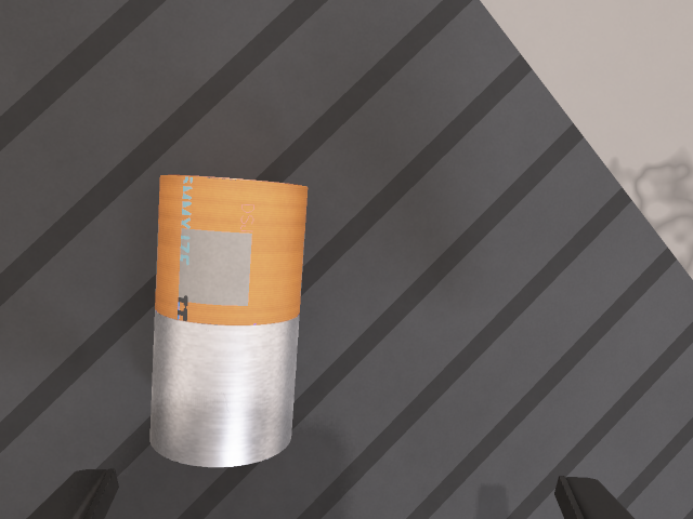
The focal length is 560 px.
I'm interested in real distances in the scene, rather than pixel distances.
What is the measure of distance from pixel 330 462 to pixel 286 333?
5.5cm

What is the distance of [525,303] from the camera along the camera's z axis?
165 millimetres

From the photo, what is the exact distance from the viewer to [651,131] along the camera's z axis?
0.550ft

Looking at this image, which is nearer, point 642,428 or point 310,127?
point 310,127

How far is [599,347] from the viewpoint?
0.172 m

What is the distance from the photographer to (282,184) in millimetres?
116

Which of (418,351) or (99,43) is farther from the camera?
(418,351)

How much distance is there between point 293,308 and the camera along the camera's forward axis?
0.125 meters

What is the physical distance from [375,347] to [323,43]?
8.3cm

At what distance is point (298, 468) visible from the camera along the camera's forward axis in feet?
0.512

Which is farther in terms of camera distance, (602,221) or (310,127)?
(602,221)

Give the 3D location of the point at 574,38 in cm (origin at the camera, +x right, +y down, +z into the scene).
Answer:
(6.5, -6.3, 15.9)

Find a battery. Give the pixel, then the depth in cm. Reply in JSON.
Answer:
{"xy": [225, 318], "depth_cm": 11.4}

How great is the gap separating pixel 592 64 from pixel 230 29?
10.3cm

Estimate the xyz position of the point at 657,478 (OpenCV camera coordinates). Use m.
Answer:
(0.102, 0.072, 0.182)

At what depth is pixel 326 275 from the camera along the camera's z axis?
151mm

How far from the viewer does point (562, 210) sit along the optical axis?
6.45 inches

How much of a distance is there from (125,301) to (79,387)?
0.082ft
